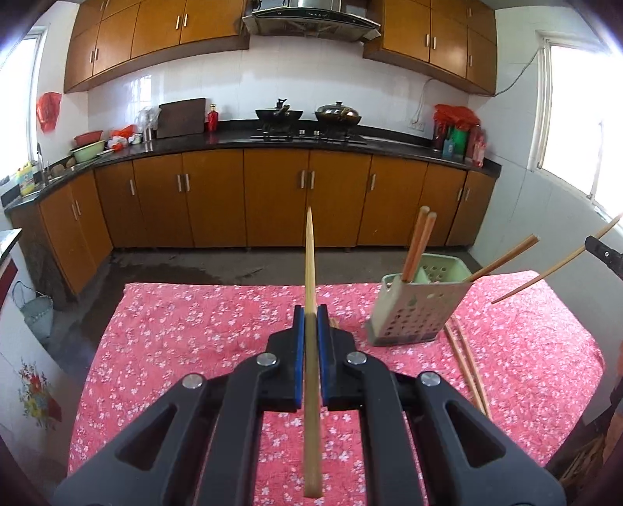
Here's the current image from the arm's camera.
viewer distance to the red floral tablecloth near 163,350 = 11.6 in.
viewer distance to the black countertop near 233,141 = 46.7 in.
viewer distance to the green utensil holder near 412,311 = 12.1 in.
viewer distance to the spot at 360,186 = 55.3 in.
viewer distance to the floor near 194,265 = 56.8 in.
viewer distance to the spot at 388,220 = 61.6 in.
